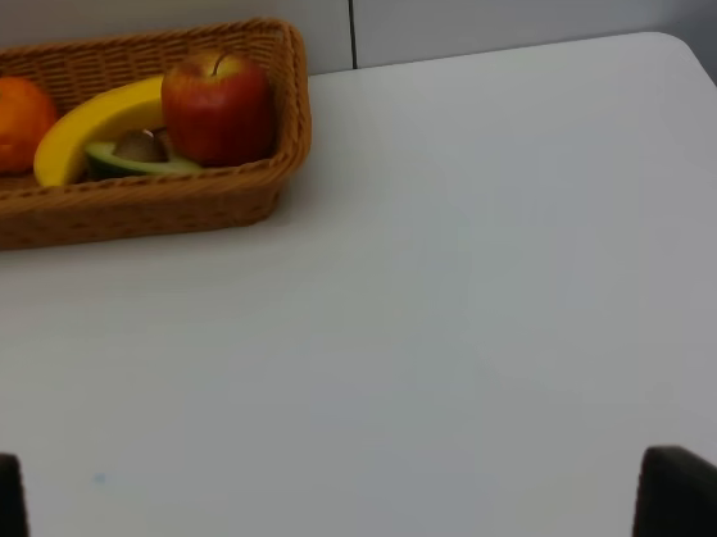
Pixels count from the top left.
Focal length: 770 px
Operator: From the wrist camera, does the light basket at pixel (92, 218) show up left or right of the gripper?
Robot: left
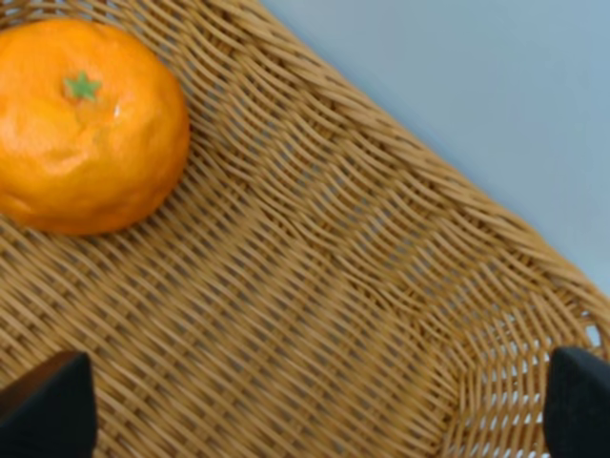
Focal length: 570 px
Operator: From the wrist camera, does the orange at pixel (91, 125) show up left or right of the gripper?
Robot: left
